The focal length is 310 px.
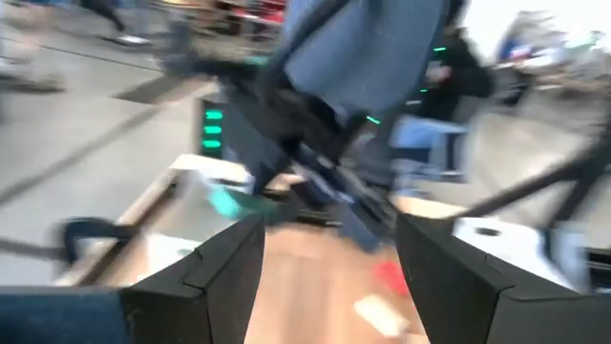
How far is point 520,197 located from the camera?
565 millimetres

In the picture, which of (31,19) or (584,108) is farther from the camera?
(31,19)

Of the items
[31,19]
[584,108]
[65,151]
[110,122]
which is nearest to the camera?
[65,151]

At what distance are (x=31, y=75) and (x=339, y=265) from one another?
4.689 m

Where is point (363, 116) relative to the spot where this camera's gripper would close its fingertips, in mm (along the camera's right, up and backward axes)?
(26, 57, -91)

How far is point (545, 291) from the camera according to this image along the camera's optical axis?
0.188 ft

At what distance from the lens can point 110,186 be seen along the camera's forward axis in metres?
2.116

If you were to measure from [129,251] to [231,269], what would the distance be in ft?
1.520

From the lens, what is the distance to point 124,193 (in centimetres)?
207.7

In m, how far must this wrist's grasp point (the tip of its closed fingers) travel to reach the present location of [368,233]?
0.098

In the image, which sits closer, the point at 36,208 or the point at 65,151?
the point at 36,208

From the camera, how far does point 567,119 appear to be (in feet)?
13.301

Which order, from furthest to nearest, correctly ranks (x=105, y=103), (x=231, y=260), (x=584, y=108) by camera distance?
(x=584, y=108) > (x=105, y=103) > (x=231, y=260)

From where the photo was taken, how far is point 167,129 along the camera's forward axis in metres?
3.150

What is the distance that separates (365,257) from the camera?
546 mm

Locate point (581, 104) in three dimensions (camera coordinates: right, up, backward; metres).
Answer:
(3.531, 0.906, -3.939)

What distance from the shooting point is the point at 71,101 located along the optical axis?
3230 millimetres

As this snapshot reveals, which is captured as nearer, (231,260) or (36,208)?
(231,260)

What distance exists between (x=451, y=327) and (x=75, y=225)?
0.512 metres

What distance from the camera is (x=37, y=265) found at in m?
1.455

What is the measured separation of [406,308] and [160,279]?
47.3cm

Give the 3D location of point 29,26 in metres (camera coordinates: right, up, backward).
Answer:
(-4.121, 2.199, -4.540)

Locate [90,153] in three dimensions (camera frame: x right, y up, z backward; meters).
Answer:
(-1.740, 0.173, -2.452)

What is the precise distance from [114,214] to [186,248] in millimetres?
1803

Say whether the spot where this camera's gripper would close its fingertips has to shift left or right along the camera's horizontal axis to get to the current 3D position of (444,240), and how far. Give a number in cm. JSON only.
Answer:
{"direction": "right", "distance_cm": 2.6}

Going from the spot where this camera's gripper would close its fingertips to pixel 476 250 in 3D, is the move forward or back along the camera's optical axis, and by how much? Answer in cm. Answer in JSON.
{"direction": "back", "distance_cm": 3.3}

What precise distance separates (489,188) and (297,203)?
3.098 metres
